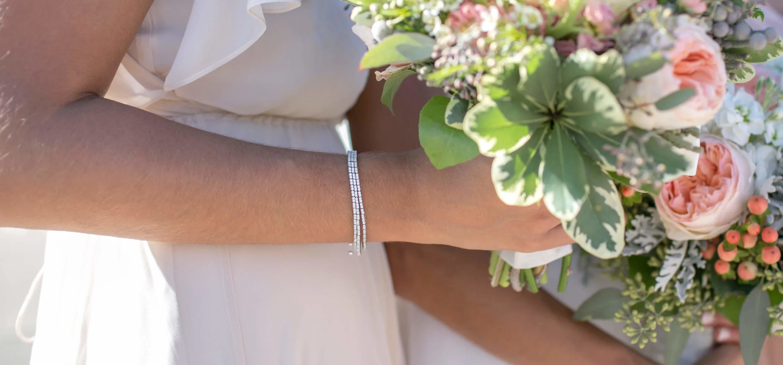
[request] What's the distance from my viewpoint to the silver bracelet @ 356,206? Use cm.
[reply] 54.7 centimetres.
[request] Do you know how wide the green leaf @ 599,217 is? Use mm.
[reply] 33 millimetres.
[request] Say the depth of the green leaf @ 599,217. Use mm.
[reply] 412 millimetres.
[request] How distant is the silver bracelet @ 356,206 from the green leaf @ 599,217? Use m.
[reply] 0.188 metres.
